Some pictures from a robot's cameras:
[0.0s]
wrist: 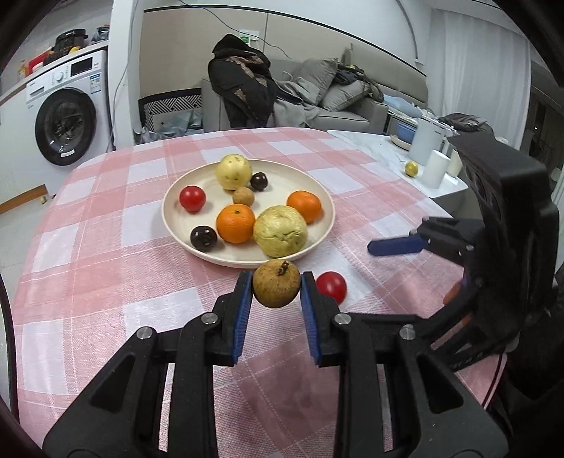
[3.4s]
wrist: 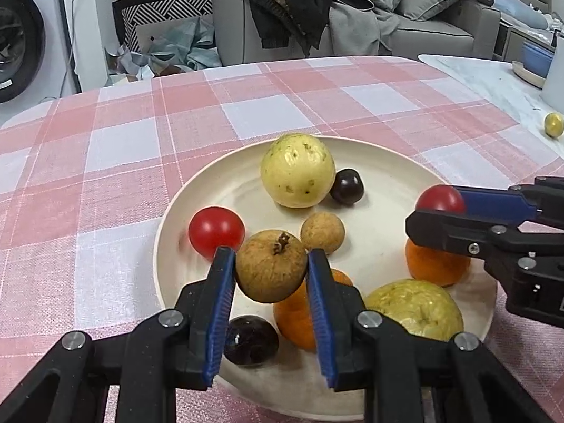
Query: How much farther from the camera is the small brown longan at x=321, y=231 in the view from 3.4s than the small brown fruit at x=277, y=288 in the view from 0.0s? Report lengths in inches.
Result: 2.7 inches
